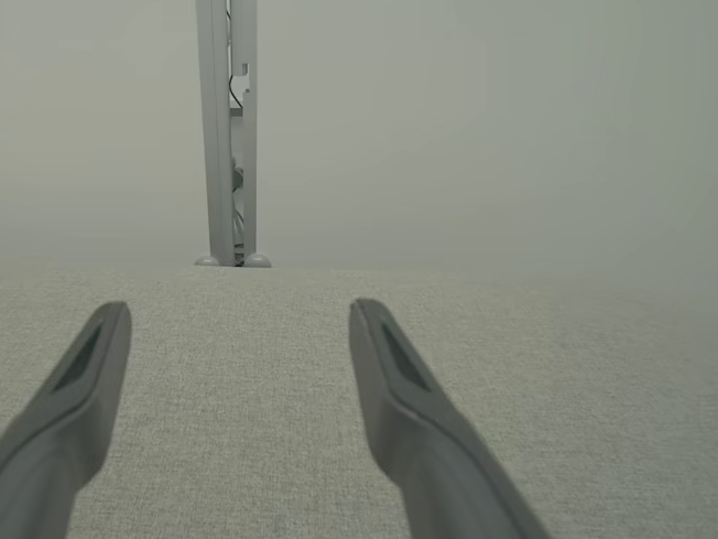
estimated depth of the spot at pixel (163, 327) ... 14in
which nearer the spot at pixel (337, 497) vs the spot at pixel (317, 0) ... the spot at pixel (337, 497)
the spot at pixel (615, 2) distance from lens ... 27in
camera-to-spot at pixel (129, 505) distance ... 9in
the spot at pixel (608, 133) depth (from camera) ... 30in
